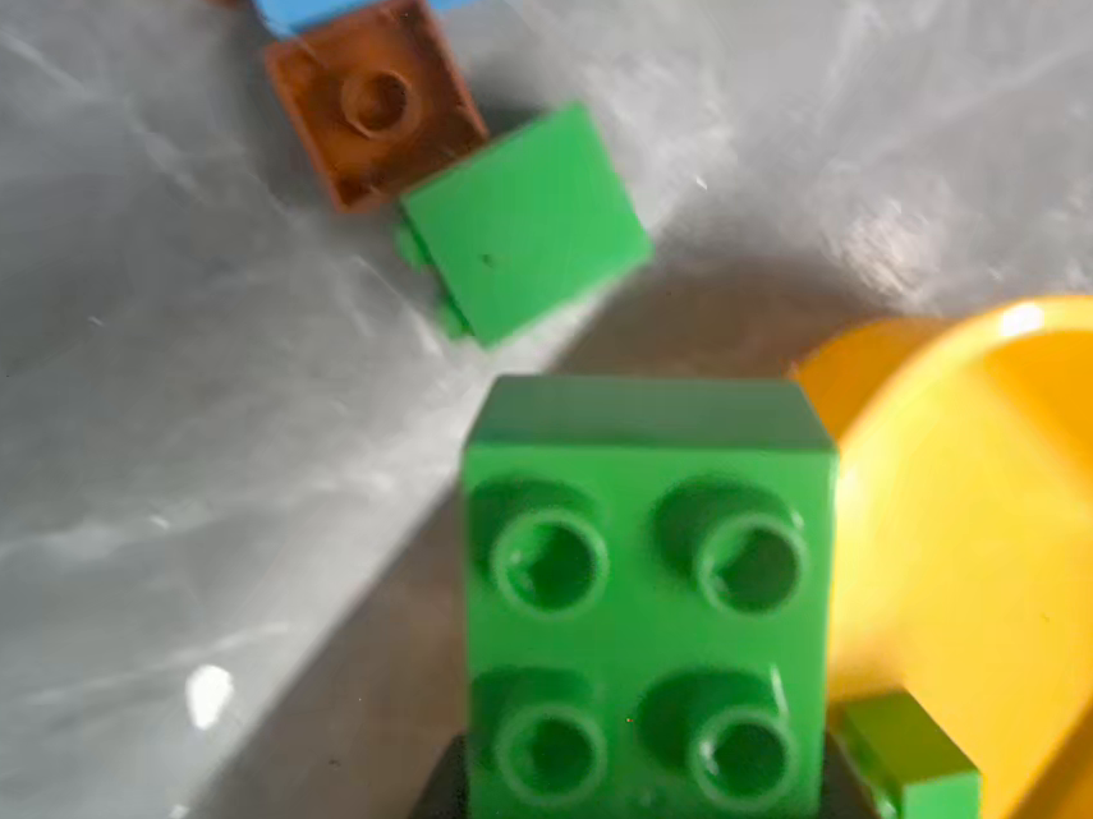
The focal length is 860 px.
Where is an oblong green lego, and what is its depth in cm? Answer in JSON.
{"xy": [650, 580], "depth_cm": 7.0}
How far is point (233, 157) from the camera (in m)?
0.181
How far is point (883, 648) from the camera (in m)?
0.221
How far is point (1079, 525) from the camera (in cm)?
23.0
